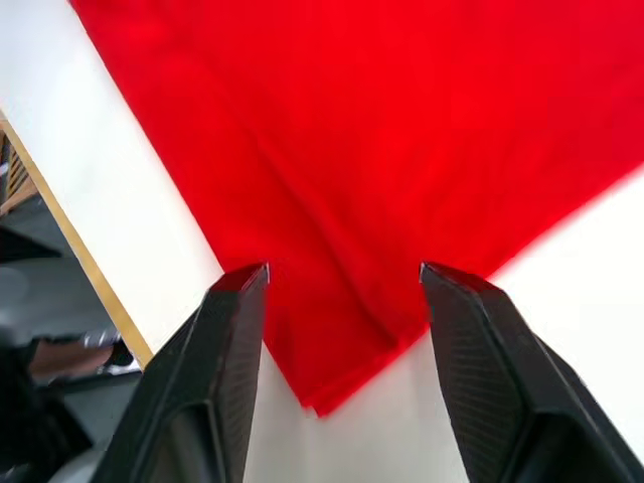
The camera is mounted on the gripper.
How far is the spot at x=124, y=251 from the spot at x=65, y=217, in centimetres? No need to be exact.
Approximately 5 centimetres.
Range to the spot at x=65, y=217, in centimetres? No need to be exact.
Approximately 20 centimetres.
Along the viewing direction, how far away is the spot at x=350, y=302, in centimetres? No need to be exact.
Approximately 12 centimetres.
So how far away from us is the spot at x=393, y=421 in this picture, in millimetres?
Approximately 108 millimetres.
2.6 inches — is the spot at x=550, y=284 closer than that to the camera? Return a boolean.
False
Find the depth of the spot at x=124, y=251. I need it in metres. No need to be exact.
Approximately 0.18 metres.
